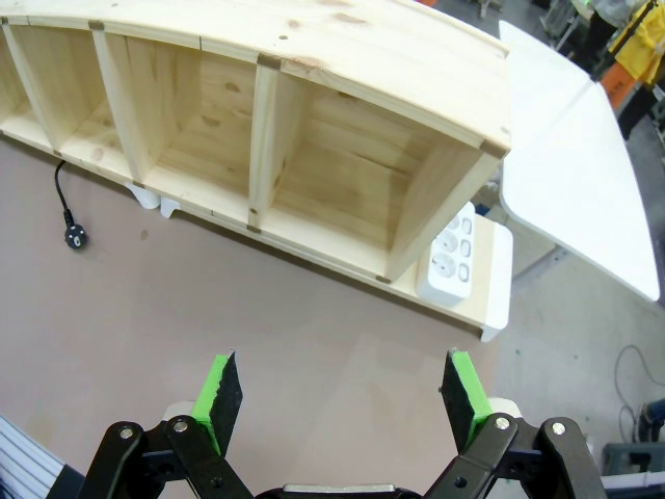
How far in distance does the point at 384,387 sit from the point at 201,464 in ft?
1.508

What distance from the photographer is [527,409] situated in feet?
4.840

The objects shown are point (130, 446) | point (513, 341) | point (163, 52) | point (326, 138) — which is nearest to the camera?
point (130, 446)

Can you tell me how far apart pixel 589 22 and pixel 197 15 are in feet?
14.203

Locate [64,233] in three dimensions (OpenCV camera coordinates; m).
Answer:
(-0.428, -0.040, 0.495)

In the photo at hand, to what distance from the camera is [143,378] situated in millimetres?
438

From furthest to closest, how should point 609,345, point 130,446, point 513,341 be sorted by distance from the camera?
point 609,345, point 513,341, point 130,446

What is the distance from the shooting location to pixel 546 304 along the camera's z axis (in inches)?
68.96

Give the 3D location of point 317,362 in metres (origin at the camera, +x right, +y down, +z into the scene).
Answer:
(-0.021, 0.142, 0.502)

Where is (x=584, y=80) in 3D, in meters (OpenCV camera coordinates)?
(1.135, -0.802, 1.291)

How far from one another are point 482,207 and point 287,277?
1.482 metres

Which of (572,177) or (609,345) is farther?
(609,345)

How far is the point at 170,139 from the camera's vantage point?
20.43 inches

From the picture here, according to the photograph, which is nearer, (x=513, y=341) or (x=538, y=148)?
(x=538, y=148)

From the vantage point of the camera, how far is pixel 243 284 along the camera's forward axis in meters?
0.529

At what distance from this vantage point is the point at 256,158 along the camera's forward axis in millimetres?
380

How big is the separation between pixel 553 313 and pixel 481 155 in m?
1.825

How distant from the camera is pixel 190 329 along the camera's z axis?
1.586 feet

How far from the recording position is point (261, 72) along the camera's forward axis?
0.916ft

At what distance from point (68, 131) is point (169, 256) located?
0.928 ft

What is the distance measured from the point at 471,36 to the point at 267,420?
52.6cm

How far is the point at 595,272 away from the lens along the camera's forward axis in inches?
77.18

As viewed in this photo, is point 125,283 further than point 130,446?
Yes
